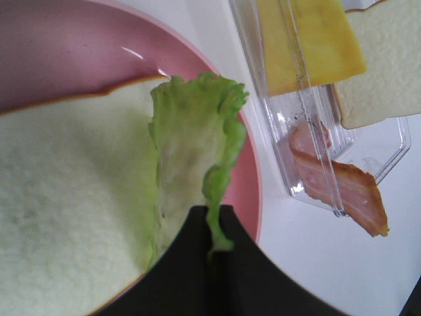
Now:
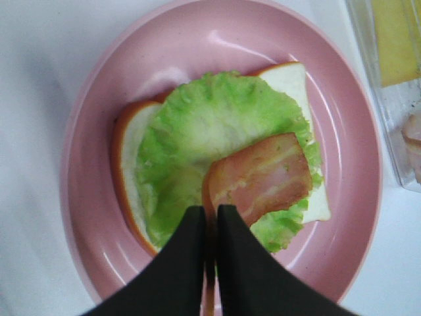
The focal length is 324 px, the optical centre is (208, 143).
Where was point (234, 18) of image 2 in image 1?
[71, 19]
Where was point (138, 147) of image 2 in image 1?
out of view
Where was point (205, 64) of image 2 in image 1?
[38, 77]
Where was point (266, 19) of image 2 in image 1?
[116, 23]
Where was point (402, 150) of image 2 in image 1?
[291, 160]
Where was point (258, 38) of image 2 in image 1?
[111, 45]
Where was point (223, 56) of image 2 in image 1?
[65, 66]
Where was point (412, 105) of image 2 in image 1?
[295, 117]
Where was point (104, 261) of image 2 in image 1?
out of view
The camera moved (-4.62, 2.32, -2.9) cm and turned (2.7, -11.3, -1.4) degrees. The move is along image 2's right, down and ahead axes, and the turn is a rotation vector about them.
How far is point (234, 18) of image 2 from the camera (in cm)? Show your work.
In image 1: (71, 19)
Lens distortion: small
Without the rotation = (71, 19) rotated by (-2.7, 11.3, 1.4) degrees = (146, 41)
Disparity in x = 146 - 234 = -88 px
Pixels from centre = 146 - 208 = -62 px
Depth = (focal length · move right - pixels from centre · move ahead) / disparity = (324 · (-4.62) - (-62) · (-2.9)) / (-88) = (-1496.88 - 179.8) / (-88) = -1676.68 / (-88) = 19.1 cm
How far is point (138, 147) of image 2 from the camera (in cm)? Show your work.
In image 1: out of view, so can't triangulate
Estimated depth ≈ 16.1 cm
